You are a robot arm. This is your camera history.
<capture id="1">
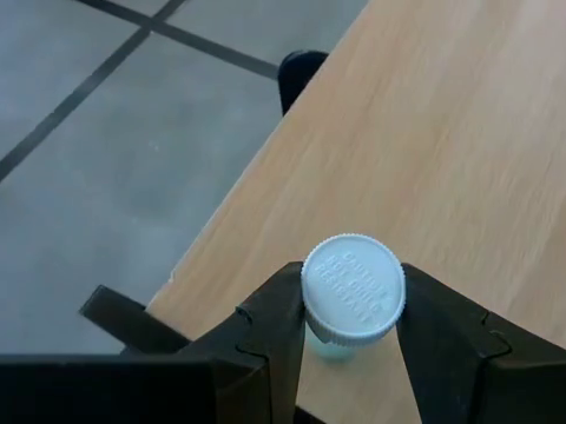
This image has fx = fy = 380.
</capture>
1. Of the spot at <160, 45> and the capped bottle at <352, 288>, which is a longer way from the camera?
the spot at <160, 45>
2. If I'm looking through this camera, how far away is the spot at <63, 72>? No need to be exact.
1.6 metres
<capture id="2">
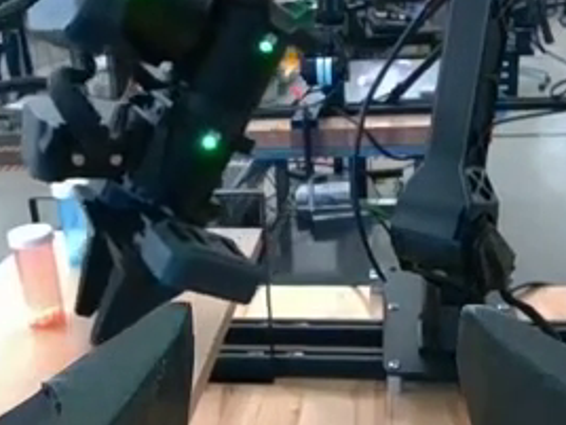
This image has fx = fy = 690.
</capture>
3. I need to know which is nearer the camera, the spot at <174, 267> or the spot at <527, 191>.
the spot at <174, 267>
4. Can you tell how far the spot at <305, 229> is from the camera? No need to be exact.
2.6 metres
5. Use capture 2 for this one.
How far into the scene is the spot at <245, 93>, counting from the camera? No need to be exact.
0.3 metres
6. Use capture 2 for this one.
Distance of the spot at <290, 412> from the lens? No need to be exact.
0.6 metres
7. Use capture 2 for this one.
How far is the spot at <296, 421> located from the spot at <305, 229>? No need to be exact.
2.1 metres
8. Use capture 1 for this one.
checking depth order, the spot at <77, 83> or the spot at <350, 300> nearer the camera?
the spot at <350, 300>
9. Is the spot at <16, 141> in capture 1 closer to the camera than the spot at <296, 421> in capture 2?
no
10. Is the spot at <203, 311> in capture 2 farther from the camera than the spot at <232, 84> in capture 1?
no
